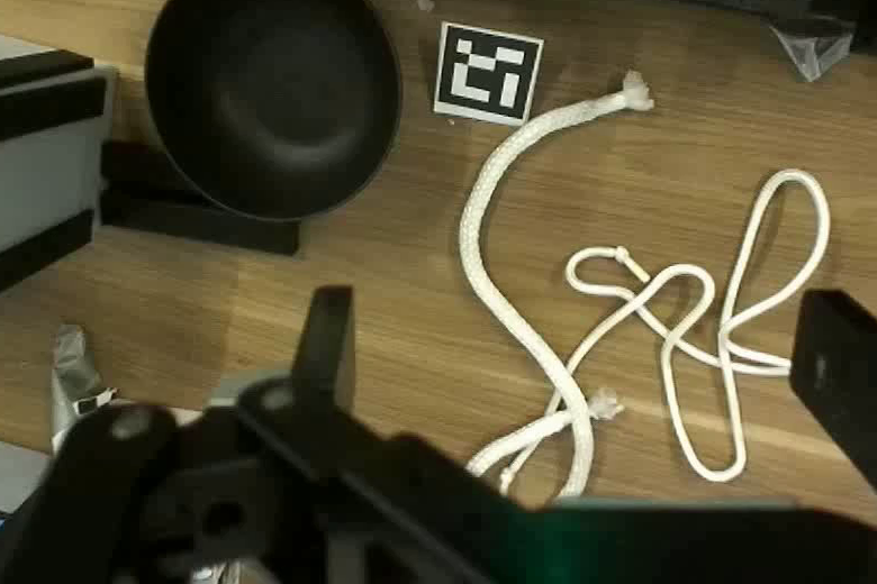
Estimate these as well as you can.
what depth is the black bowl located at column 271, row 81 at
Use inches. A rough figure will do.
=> The depth is 23in.
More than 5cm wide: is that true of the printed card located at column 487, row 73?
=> yes
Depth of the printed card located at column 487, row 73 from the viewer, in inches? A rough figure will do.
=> Around 21in.
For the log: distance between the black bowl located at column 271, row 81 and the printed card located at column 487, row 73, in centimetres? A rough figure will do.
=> Close to 15cm.
